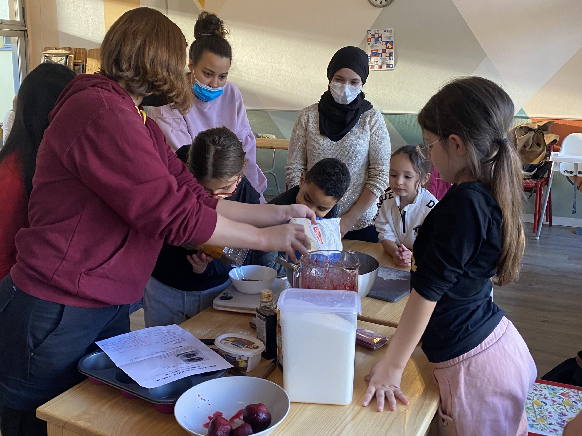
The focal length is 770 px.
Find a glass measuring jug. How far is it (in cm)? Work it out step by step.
Location: (329, 270)
Endpoints: (296, 270), (357, 271)
Size in pixels = sqrt((357 - 296)^2 + (271 - 270)^2) = 61 px
True size ≈ 13.5 cm
Depth = focal length * true size / size in pixels = 770 * 13.5 / 61 = 170.4 cm
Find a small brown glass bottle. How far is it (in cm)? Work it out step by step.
Location: (267, 324)
Endpoints: (265, 289), (269, 358)
Size in pixels = sqrt((269 - 265)^2 + (358 - 289)^2) = 69 px
True size ≈ 15.7 cm
Depth = focal length * true size / size in pixels = 770 * 15.7 / 69 = 175.2 cm
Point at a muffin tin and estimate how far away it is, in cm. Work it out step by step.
Location: (132, 389)
Endpoints: (79, 371), (222, 375)
Size in pixels = sqrt((222 - 79)^2 + (375 - 371)^2) = 143 px
True size ≈ 29.0 cm
Depth = focal length * true size / size in pixels = 770 * 29.0 / 143 = 156.2 cm
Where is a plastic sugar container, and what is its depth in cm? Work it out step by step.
Location: (319, 345)
Endpoints: (318, 290), (320, 403)
Size in pixels = sqrt((320 - 318)^2 + (403 - 290)^2) = 113 px
True size ≈ 22.3 cm
Depth = focal length * true size / size in pixels = 770 * 22.3 / 113 = 152.0 cm
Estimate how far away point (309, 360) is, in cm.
152.1
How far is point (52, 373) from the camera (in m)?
1.667
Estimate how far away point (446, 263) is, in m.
1.624
